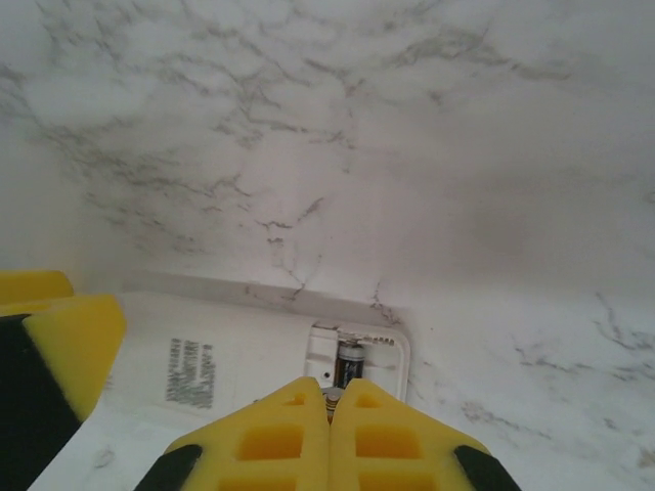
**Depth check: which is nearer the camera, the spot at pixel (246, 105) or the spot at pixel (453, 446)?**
the spot at pixel (453, 446)

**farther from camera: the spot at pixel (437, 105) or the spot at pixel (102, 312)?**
the spot at pixel (437, 105)

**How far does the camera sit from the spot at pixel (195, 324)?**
around 0.162 m

